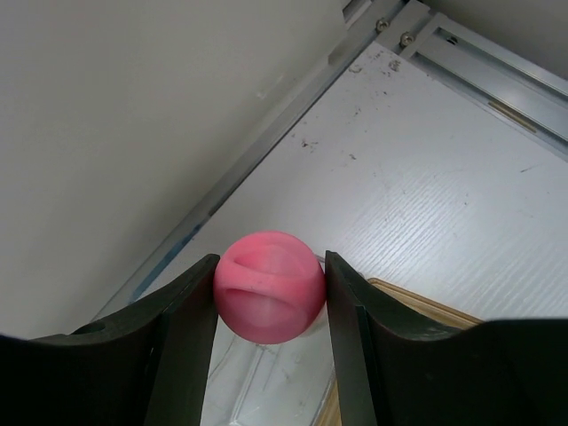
Pixel x=20, y=135 has a depth from the camera of 18 centimetres.
In the real scene, pixel x=282, y=306 and pixel x=20, y=135 are separated by 17 centimetres, point to point.
The depth at pixel x=429, y=104 is 29 centimetres.
How much farther pixel x=202, y=237 is than pixel x=21, y=91 from the camera: 17 centimetres.
Between pixel x=135, y=337 and pixel x=214, y=155, the one closer to the camera is pixel x=135, y=337.
